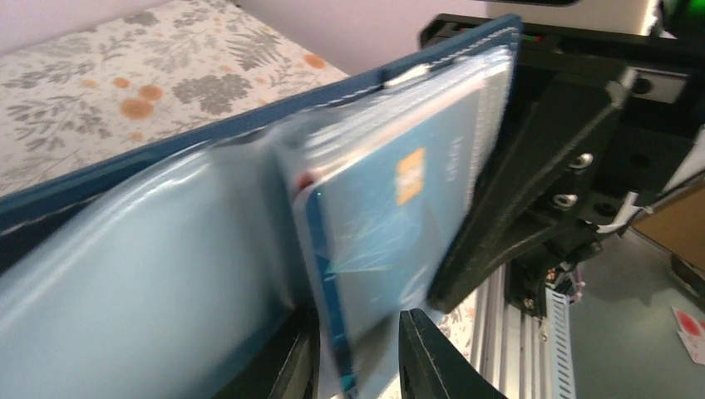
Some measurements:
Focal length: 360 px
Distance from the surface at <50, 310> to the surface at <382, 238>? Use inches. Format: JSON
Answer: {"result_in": 2.2}
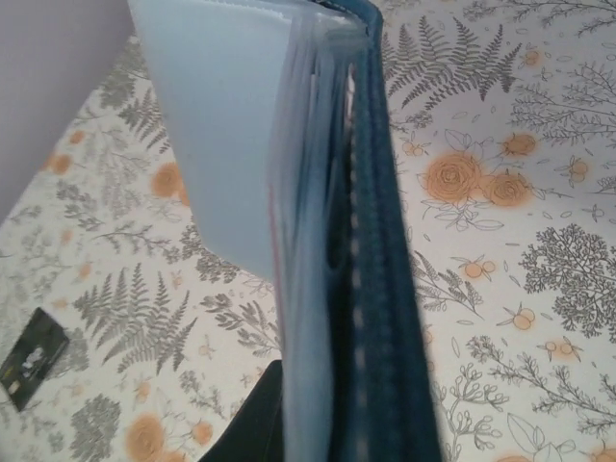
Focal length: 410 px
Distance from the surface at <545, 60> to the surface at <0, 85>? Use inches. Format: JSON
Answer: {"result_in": 23.1}
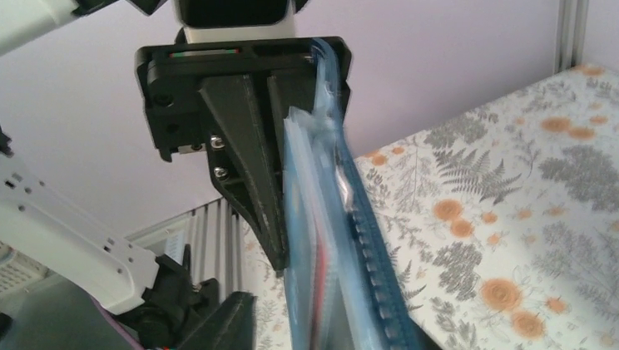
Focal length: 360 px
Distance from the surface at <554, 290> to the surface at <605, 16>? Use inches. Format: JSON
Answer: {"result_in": 19.5}
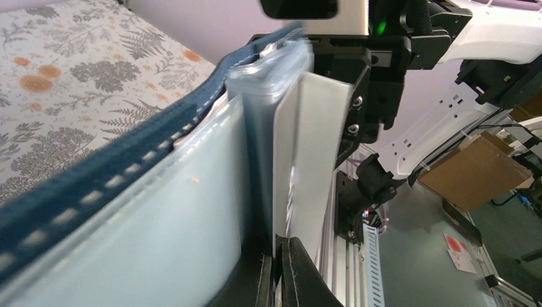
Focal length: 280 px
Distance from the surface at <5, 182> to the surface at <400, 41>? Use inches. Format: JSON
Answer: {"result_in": 17.5}
